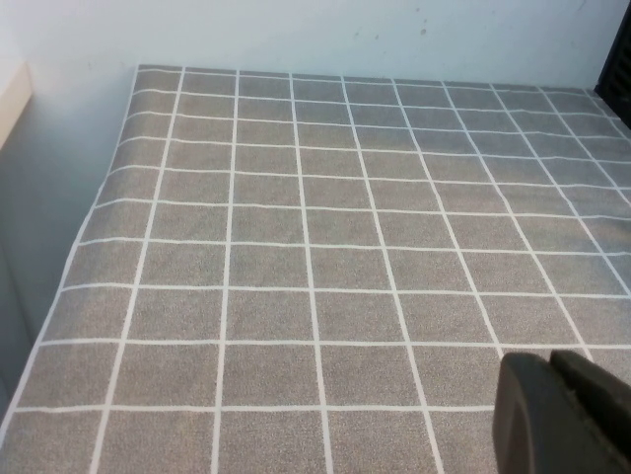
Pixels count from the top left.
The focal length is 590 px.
Q: distance from camera to pixel <531, 396>, in cm?
A: 9.1 cm, roughly.
Q: how far away is pixel <175, 371> from the camera in this shot
(Unit: cm)
A: Depth: 30.7 cm.
Q: Identify whichever of pixel <451, 428> and pixel <188, 113> lies farther from the camera.
A: My answer is pixel <188, 113>.
Q: How far off is pixel <382, 183> from pixel <175, 371>, in cm?
A: That's roughly 23.0 cm.
Q: How far does pixel <279, 92> lie from the point of view of this shot, in cm?
A: It's about 57.2 cm away.
Q: Give me the direct distance from pixel <325, 351> to pixel <188, 113>. (Unit: cm)
A: roughly 28.7 cm
